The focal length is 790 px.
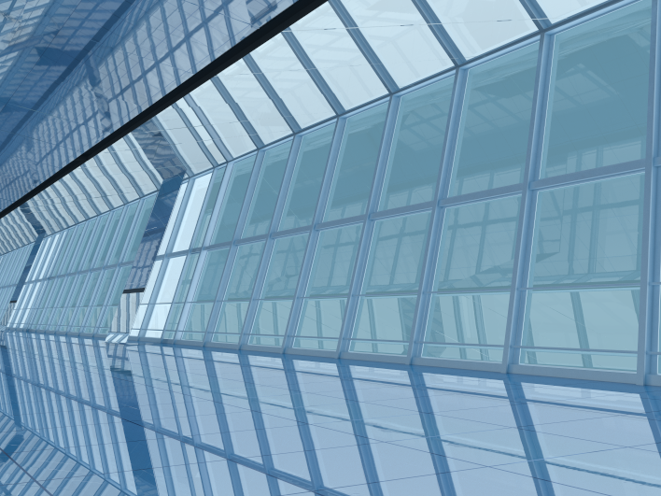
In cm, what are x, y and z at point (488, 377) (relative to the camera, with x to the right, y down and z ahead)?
(176, 136, 965)

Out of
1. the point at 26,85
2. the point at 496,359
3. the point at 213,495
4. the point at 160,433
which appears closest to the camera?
the point at 213,495

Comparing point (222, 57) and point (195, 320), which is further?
point (195, 320)

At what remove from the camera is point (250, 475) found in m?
4.40

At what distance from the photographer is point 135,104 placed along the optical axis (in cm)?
1151

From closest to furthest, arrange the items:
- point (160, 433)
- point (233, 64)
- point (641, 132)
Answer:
point (160, 433) → point (233, 64) → point (641, 132)

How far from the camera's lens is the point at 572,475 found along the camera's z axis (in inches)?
167

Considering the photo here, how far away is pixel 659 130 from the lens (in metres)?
9.10

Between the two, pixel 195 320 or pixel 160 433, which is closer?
pixel 160 433

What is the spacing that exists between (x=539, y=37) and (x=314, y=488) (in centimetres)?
891

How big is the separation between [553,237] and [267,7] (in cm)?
4283

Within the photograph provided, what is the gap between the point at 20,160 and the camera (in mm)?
16596

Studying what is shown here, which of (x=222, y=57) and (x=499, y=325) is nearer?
(x=222, y=57)

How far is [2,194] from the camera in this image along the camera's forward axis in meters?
21.1

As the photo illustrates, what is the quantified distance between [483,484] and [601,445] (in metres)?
1.31

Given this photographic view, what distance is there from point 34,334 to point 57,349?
13.7 metres

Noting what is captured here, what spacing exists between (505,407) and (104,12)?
18.2 ft

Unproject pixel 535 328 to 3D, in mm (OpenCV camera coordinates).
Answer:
(11195, 4091, 46626)

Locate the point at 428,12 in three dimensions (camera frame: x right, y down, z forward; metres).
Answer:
(1.13, -2.59, 8.67)

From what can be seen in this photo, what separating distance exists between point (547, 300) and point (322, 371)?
38299mm

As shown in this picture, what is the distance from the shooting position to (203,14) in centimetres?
802

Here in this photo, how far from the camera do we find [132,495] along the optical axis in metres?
4.00

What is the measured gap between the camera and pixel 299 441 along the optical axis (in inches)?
214
